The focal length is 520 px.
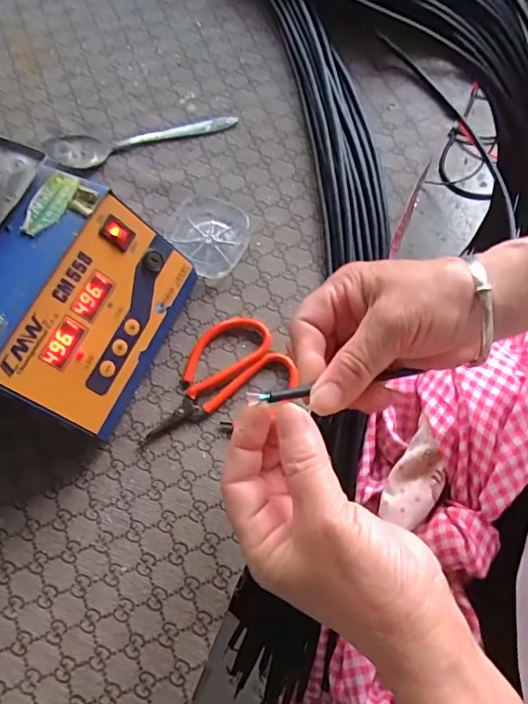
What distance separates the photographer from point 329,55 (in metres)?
0.430

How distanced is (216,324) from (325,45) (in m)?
0.254

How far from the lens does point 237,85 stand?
445mm

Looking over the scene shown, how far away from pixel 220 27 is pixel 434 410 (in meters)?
0.379

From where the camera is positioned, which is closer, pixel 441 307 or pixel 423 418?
pixel 441 307

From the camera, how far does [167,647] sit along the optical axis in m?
0.304

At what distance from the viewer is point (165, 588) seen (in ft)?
1.039

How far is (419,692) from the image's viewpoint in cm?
19.1

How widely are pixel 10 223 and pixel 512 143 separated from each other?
0.441 meters

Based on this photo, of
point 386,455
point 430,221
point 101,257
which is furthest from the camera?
point 430,221

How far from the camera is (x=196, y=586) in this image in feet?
1.036

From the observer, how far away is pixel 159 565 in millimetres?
322

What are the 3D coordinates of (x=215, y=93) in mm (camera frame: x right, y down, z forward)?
(-42, -222, 444)

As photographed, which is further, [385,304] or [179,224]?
[179,224]

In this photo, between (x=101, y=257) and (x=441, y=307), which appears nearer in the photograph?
(x=441, y=307)

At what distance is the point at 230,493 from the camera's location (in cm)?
23.6

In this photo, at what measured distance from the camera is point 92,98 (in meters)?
0.445

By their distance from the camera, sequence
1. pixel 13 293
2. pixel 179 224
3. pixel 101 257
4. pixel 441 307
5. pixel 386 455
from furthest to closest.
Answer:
1. pixel 179 224
2. pixel 386 455
3. pixel 101 257
4. pixel 13 293
5. pixel 441 307

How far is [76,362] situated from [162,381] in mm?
68

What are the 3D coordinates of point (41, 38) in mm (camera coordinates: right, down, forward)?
(-199, -280, 463)

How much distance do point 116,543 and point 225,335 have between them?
0.156 metres

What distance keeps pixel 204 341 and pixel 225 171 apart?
0.148 meters

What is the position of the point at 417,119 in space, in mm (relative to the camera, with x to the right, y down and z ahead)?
(127, -192, 427)
